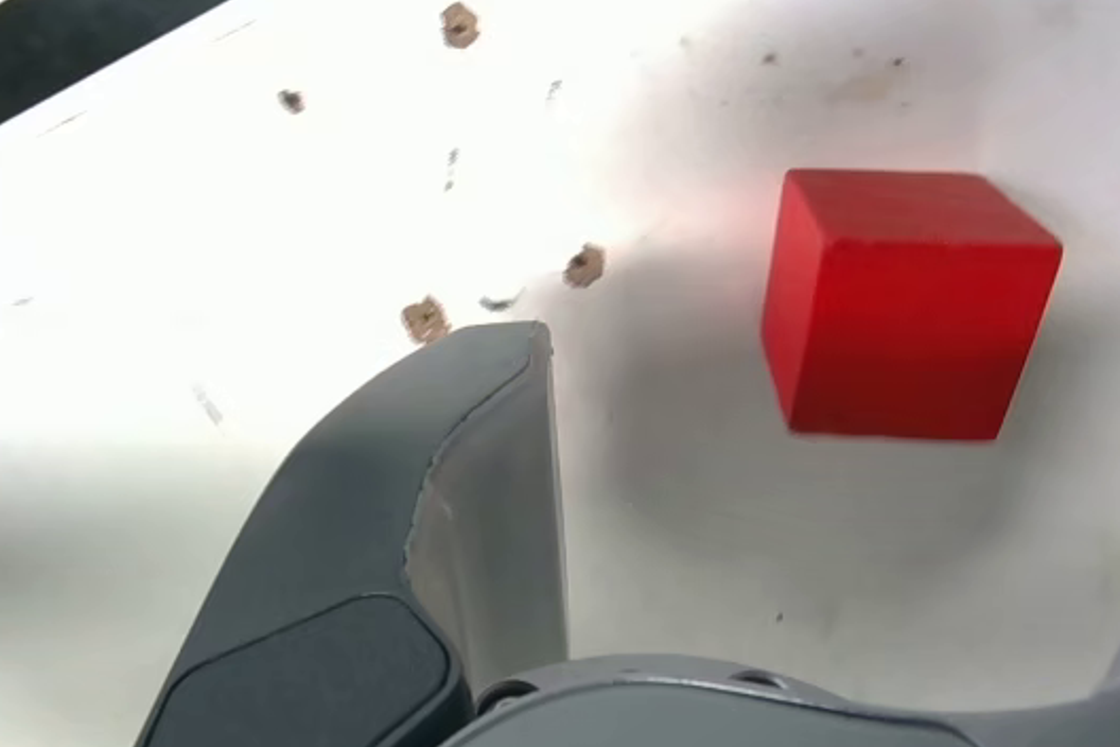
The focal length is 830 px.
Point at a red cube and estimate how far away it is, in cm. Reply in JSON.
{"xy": [911, 283], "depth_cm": 13.8}
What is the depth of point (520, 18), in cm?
15.8
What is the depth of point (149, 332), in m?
0.201
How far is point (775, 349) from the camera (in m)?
0.171
